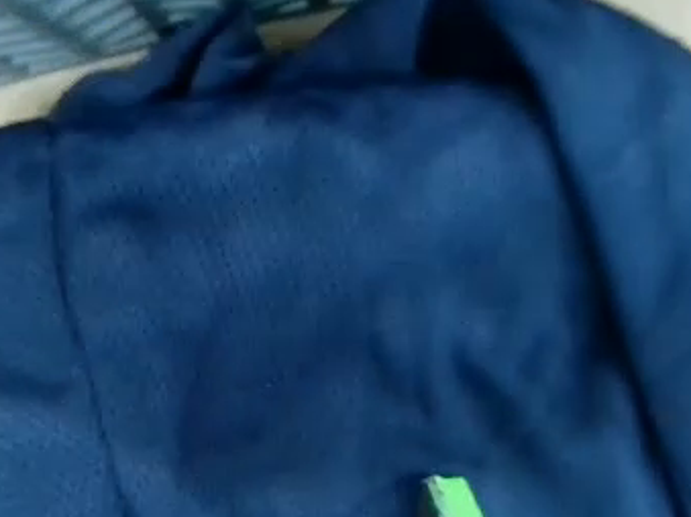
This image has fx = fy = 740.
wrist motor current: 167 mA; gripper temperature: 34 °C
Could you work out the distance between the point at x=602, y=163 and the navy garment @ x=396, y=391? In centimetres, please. 5.4
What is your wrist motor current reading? My wrist motor current reads 167 mA.
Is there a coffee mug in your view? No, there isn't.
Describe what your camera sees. A dark blue piece of clothing with visible seams and folds fills most of the view. A bright green tip pokes in at the bottom edge, and a pale surface and a bluish slatted or striped area show along the top.
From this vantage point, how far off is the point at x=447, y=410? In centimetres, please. 13.2
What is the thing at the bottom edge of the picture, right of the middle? A bright green tip, probably your gripper's.
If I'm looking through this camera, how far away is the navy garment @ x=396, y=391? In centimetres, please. 12.7
